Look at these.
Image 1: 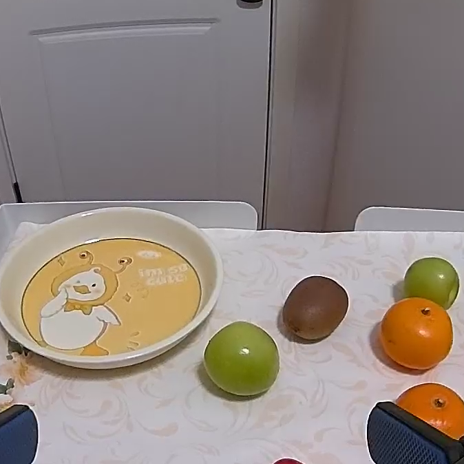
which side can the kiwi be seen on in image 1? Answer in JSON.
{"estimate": "right"}
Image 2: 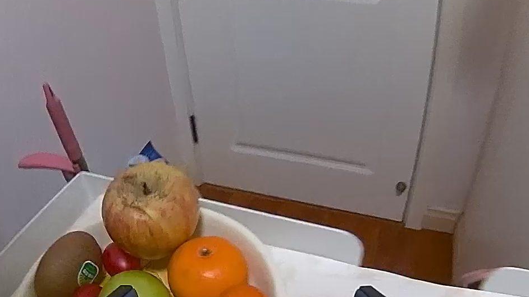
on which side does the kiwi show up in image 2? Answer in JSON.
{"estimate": "left"}
